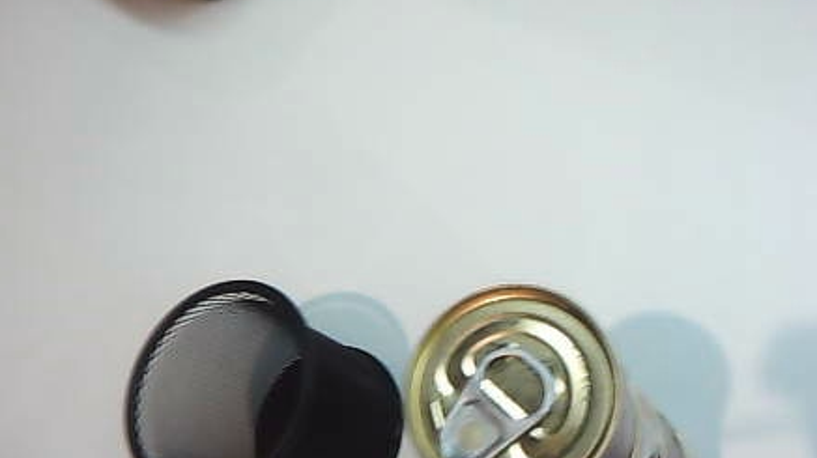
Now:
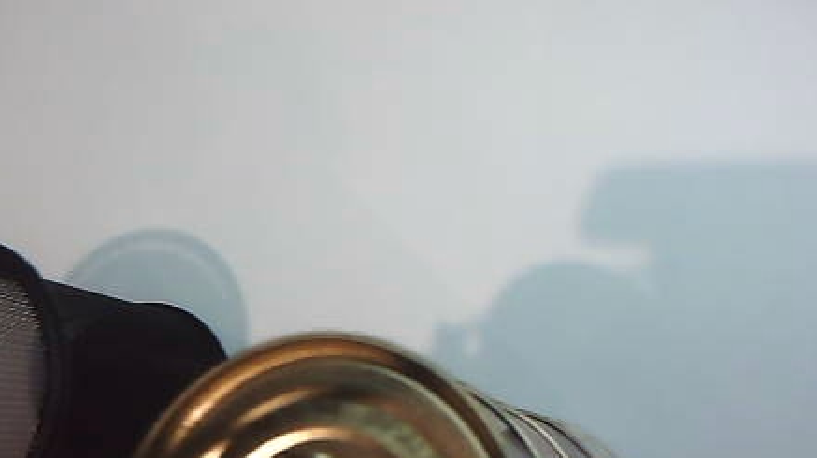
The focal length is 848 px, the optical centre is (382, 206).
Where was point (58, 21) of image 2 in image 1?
[272, 146]
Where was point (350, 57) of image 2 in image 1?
[491, 169]
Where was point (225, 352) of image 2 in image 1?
[398, 382]
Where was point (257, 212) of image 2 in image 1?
[421, 281]
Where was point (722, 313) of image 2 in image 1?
[773, 350]
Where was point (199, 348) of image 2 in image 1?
[382, 376]
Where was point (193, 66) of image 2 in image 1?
[373, 177]
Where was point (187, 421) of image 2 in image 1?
[441, 331]
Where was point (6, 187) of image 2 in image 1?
[233, 265]
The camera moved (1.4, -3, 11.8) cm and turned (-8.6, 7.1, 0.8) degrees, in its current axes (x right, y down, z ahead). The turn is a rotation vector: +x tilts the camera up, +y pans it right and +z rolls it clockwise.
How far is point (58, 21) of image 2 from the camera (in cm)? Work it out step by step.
In image 1: (272, 146)
Lens distortion: small
Without the rotation = (272, 146) rotated by (8.6, -7.1, -0.8) degrees = (157, 15)
Parallax in x = 157 - 58 = 99 px
Pixels from centre = 157 - 382 = -225 px
Depth = (focal length * move right - pixels from centre * move ahead) / parallax = (848 * 1.4 - (-225) * 11.8) / 99 = (1187.2 - (-2655)) / 99 = 3842.2 / 99 = 38.8 cm
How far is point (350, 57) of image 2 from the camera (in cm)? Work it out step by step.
In image 1: (491, 169)
Lens distortion: small
Without the rotation = (491, 169) rotated by (8.6, -7.1, -0.8) degrees = (385, 40)
Parallax in x = 385 - 350 = 35 px
Pixels from centre = 385 - 382 = 3 px
Depth = (focal length * move right - pixels from centre * move ahead) / parallax = (848 * 1.4 - 3 * 11.8) / 35 = (1187.2 - 35.4) / 35 = 1151.8 / 35 = 32.9 cm
